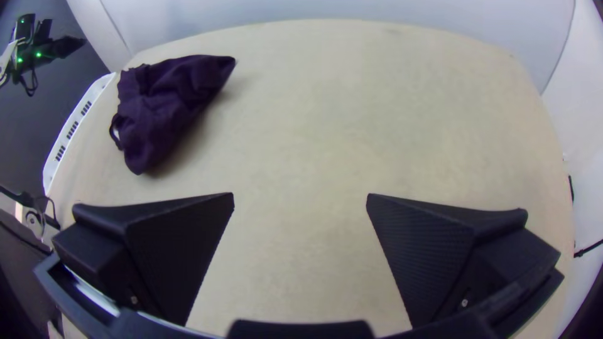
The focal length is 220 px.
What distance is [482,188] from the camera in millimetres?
163

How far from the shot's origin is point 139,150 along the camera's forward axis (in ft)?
0.744

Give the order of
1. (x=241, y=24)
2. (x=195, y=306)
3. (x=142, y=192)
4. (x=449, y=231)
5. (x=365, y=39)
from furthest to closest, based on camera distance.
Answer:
(x=241, y=24), (x=365, y=39), (x=142, y=192), (x=195, y=306), (x=449, y=231)

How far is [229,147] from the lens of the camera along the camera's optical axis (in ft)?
0.828

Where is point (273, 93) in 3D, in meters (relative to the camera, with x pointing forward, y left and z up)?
(0.291, 0.039, 0.070)

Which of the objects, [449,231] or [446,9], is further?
[446,9]

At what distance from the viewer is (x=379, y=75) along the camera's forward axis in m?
0.276

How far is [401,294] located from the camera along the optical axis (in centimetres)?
6.7

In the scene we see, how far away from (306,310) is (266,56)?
0.365 metres

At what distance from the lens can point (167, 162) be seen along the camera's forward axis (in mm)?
259

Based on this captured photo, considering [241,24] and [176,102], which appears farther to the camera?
[241,24]

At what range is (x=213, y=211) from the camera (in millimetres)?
83

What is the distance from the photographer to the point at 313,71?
30.3cm

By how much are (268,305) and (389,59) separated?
349 millimetres

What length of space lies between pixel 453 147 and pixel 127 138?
399 millimetres

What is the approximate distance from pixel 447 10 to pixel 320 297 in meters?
0.610

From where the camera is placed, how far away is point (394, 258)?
7.6 centimetres

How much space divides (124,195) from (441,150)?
431 millimetres

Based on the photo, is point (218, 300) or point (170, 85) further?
point (170, 85)

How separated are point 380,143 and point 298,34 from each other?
0.925ft

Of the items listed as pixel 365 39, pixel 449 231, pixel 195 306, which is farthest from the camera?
pixel 365 39

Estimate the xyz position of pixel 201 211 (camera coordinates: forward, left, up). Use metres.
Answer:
(0.075, 0.039, -0.026)

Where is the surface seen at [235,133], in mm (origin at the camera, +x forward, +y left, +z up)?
(263, 83, 13)
